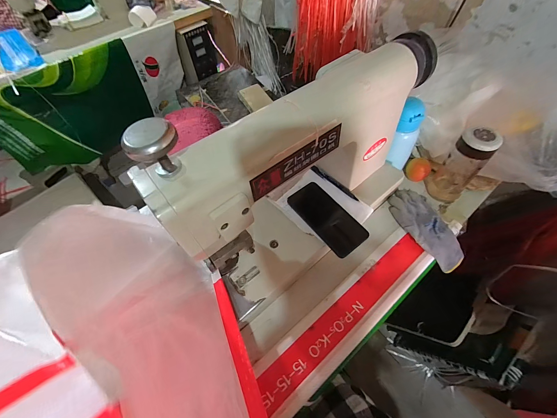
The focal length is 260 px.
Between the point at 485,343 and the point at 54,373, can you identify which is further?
the point at 485,343

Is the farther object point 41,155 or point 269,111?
point 41,155

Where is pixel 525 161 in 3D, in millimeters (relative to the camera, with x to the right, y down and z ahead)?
(491, -95, 503)

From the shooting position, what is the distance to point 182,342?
1.228ft

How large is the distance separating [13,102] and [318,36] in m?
1.24

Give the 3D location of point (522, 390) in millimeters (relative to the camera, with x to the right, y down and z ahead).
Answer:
(583, 433, 608)

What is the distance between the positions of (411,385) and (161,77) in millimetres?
1850

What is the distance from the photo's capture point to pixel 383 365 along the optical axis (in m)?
0.97

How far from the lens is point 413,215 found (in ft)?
1.77

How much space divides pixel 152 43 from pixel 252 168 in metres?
1.36

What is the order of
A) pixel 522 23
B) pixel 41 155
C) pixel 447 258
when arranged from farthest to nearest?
1. pixel 41 155
2. pixel 522 23
3. pixel 447 258

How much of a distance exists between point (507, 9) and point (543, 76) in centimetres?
24.4

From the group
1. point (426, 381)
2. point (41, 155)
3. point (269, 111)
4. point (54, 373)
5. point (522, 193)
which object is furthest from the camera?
point (41, 155)

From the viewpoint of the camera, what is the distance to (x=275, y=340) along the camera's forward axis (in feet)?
1.48

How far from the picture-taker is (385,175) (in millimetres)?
575

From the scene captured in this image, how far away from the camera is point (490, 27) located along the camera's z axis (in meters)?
0.68

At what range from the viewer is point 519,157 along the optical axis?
52.3 cm

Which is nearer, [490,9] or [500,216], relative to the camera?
[490,9]

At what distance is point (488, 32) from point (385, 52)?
53.3 cm

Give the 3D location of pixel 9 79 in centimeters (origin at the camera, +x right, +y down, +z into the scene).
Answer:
(-102.3, -49.0, 97.6)

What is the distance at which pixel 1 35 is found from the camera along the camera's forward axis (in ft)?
3.87

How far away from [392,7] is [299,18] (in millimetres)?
298

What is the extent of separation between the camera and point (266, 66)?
138.0 cm
